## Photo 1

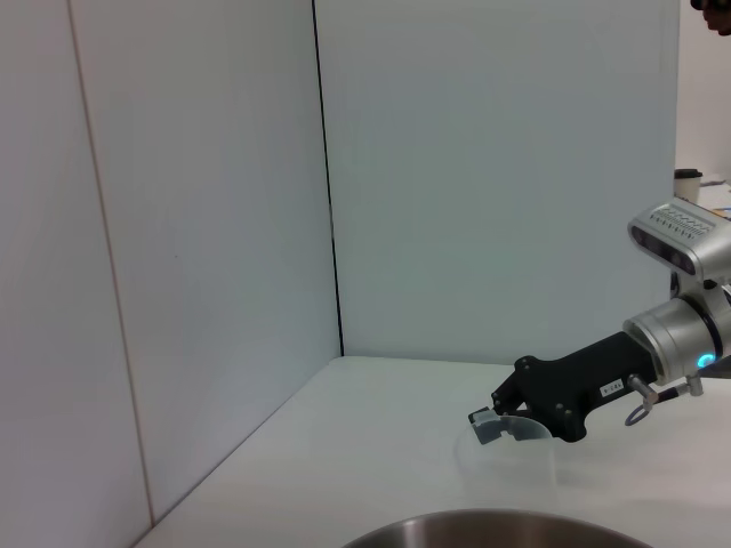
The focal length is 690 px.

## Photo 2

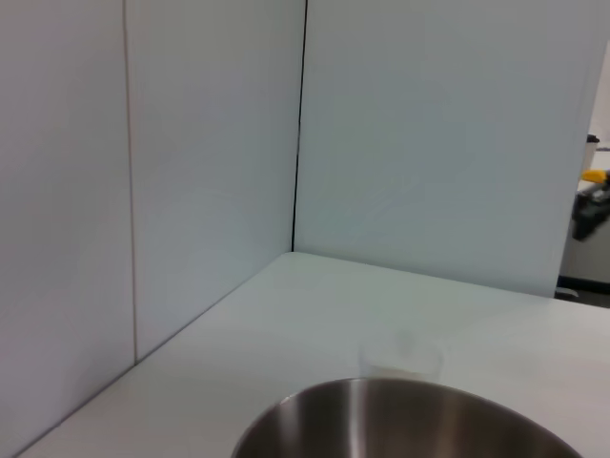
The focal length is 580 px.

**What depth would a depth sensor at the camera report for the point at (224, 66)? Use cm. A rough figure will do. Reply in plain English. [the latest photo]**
The point at (224, 66) lies at roughly 64cm from the camera.

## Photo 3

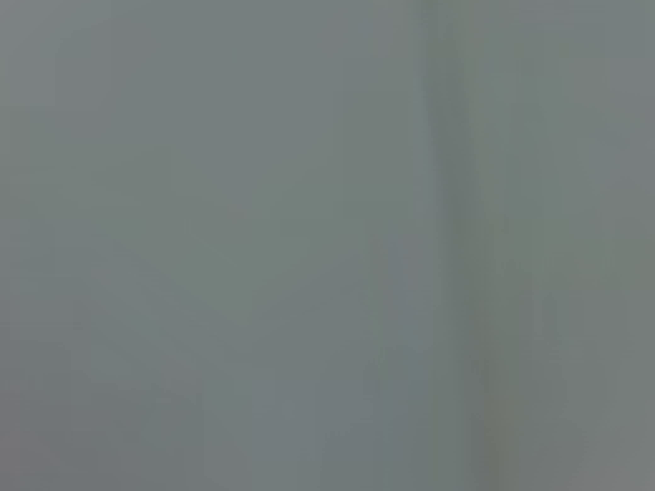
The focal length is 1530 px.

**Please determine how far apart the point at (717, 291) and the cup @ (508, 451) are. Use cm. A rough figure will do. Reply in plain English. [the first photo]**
The distance separating the point at (717, 291) and the cup @ (508, 451) is roughly 24cm.

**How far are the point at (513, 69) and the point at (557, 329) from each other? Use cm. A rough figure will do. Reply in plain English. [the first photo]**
From the point at (513, 69) to the point at (557, 329) it is 31cm.

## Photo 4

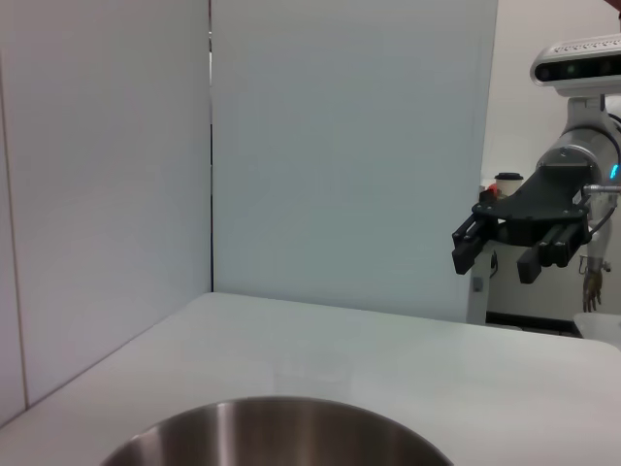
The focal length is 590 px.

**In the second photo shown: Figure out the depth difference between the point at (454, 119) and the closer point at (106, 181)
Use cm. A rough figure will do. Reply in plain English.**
Seen from the camera, the point at (454, 119) lies further off than the point at (106, 181) by about 31cm.

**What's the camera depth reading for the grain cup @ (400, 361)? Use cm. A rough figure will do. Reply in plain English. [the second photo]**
The camera sees the grain cup @ (400, 361) at a depth of 62cm.

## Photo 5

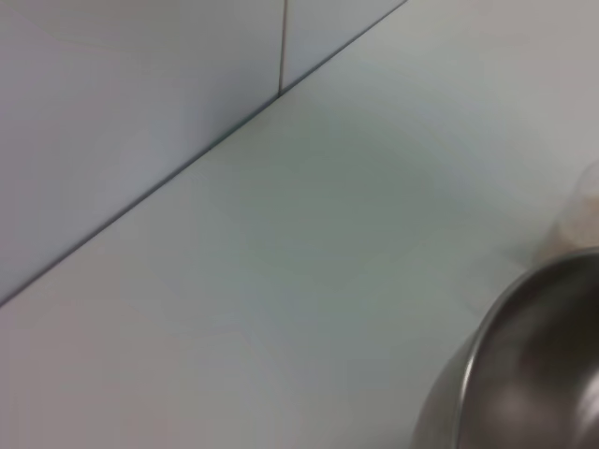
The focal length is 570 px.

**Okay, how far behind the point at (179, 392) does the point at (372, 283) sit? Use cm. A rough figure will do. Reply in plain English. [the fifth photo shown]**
The distance from the camera to the point at (372, 283) exceeds that to the point at (179, 392) by 5cm.

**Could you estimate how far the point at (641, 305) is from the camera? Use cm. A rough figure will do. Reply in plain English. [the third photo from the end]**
Relative to the camera, the point at (641, 305) sits at a depth of 52cm.

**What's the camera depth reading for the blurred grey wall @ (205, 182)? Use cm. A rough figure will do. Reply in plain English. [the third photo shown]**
The z-distance from the camera to the blurred grey wall @ (205, 182) is 38cm.

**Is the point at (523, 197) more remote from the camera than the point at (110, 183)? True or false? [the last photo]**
true

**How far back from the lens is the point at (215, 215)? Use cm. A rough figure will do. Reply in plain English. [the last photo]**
The range from the camera to the point at (215, 215) is 40cm.

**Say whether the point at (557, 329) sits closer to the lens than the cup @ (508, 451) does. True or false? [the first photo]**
false

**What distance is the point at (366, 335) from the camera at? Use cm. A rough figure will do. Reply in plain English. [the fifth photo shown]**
In camera coordinates, the point at (366, 335) has a depth of 35cm.

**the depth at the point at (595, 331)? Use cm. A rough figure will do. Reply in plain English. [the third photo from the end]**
The point at (595, 331) is at a depth of 50cm.

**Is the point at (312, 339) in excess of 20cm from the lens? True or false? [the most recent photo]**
true

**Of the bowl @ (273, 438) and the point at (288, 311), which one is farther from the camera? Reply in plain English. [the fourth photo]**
Ranking the point at (288, 311) and the bowl @ (273, 438) by depth, the farther comes out as the point at (288, 311).

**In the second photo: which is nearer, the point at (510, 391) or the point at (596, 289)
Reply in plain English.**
Of the point at (510, 391) and the point at (596, 289), the lower depth value goes to the point at (510, 391).

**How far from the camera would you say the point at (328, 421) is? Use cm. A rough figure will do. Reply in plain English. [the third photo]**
The estimated depth of the point at (328, 421) from the camera is 41cm.

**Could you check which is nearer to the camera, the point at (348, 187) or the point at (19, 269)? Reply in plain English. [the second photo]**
Out of the point at (348, 187) and the point at (19, 269), closest to the camera is the point at (19, 269).

